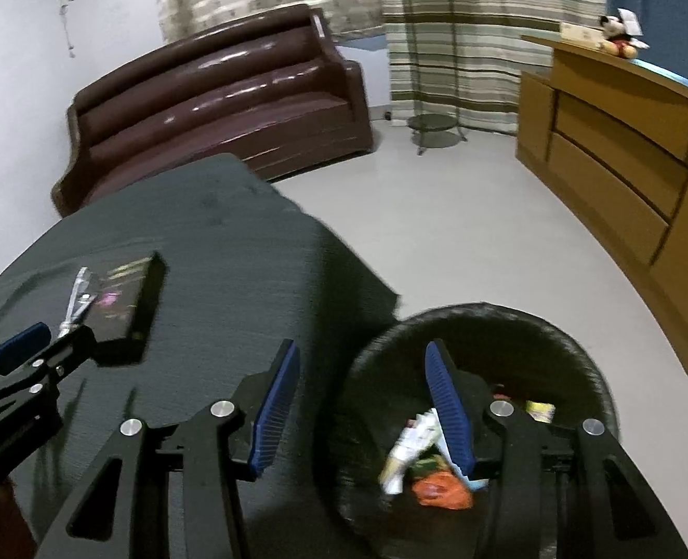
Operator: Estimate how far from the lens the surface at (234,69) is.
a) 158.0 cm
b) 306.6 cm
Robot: a
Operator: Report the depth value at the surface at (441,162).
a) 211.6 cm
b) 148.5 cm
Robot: b
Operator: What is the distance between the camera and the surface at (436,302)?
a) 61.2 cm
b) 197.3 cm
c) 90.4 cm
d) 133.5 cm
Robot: c
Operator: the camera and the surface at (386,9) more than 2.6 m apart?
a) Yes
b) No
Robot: b
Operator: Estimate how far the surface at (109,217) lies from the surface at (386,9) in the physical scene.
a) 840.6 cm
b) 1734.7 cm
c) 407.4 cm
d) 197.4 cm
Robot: d
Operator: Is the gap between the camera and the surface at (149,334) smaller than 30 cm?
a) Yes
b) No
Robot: a
